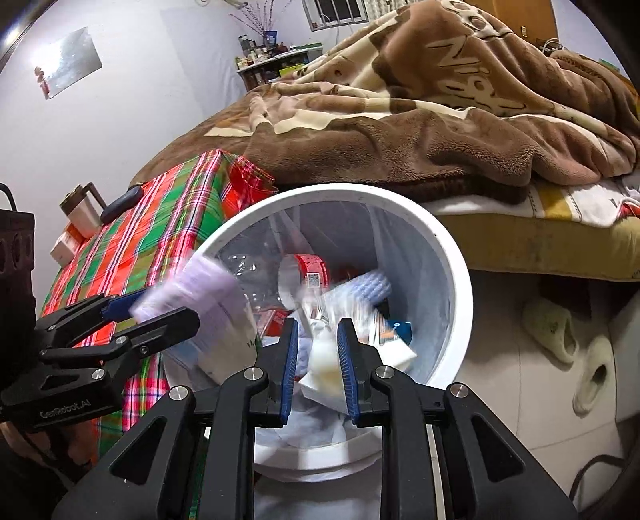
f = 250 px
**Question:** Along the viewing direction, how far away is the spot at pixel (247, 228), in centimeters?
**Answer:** 25.1cm

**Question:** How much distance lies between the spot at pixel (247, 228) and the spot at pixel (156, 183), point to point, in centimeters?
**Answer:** 38.8cm

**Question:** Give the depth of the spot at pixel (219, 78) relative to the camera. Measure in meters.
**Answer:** 1.521m

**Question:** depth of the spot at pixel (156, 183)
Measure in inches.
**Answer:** 18.1in

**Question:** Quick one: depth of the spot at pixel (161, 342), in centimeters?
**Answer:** 10.5cm

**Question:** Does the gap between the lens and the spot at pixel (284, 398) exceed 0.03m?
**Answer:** Yep

